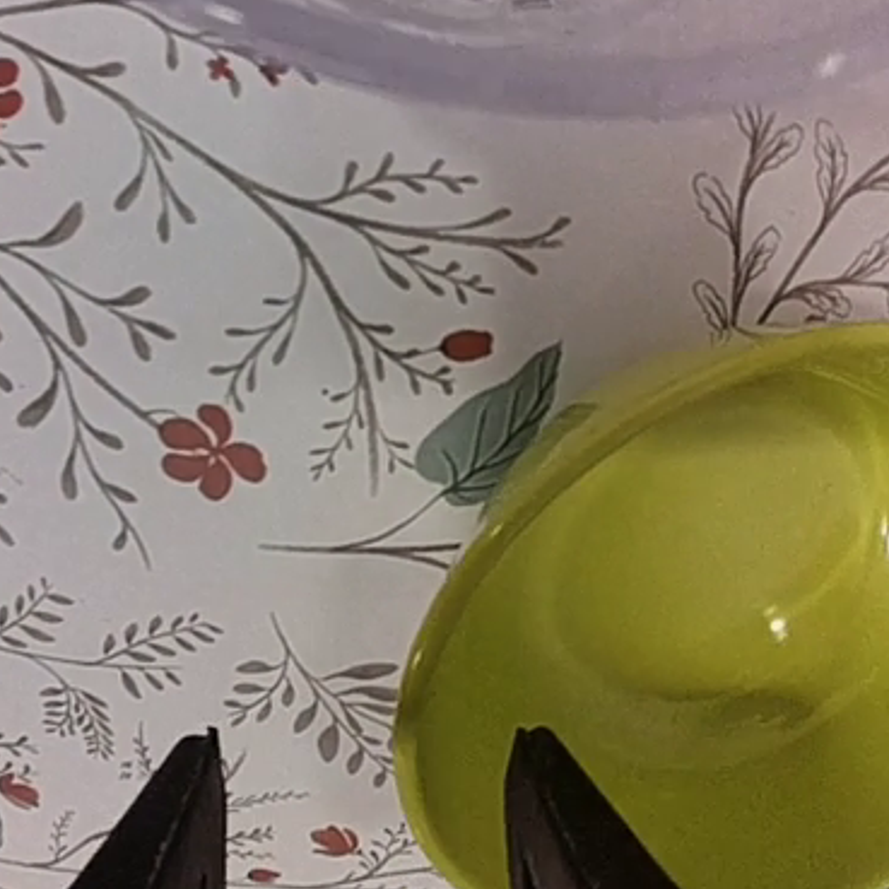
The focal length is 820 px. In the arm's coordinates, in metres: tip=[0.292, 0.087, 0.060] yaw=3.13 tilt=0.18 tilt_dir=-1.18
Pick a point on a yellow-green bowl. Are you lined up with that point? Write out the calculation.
Yellow-green bowl: pixel (791, 579)
Where the gripper would land: (381, 550)
Offset right in the image ≈ 0.077 m
Offset up in the image ≈ -0.005 m
Image right, in the arm's axes = (cos(yaw), sin(yaw)) = (cos(3.13), sin(3.13)) = (-1.000, 0.012)
Image up, in the arm's axes = (-sin(yaw), cos(yaw)) = (-0.012, -1.000)
Move = offset right * image right + offset up * image up = 0.077 * (-1.000, 0.012) + (-0.005) * (-0.012, -1.000) = (-0.077, 0.006) m
New position = tip + move = (0.292, 0.087) + (-0.077, 0.006) = (0.215, 0.093) m
Length of the move = sqrt((-0.077)^2 + 0.006^2) = 0.077 m
Lined up (within 0.02 m)? 0.077 >= 0.02, so no
